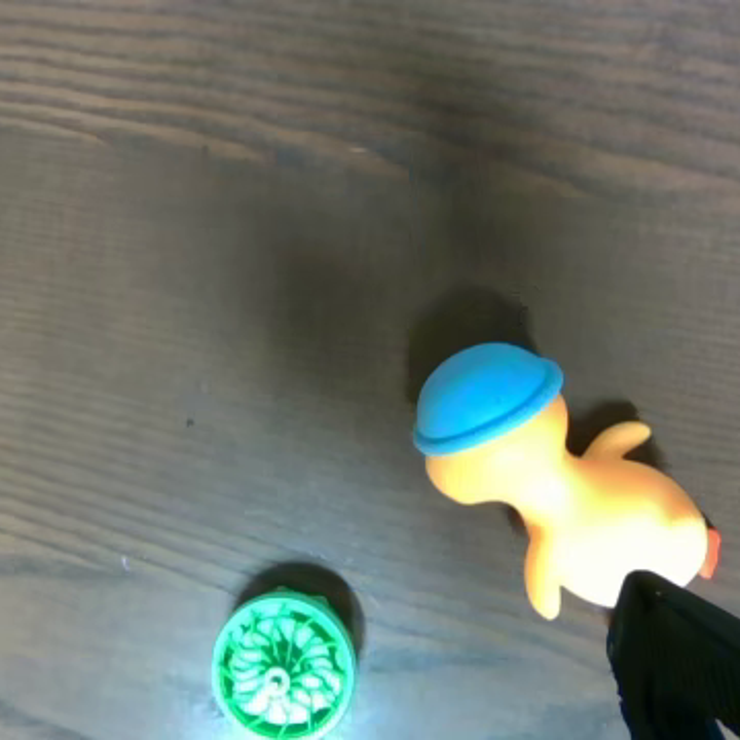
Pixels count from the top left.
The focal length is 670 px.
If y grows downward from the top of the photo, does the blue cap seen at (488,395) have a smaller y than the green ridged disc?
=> yes
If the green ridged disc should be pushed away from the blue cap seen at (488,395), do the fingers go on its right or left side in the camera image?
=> right
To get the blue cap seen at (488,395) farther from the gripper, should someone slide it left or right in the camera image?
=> right
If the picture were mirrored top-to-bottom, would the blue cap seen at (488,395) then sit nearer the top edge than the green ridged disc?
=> no
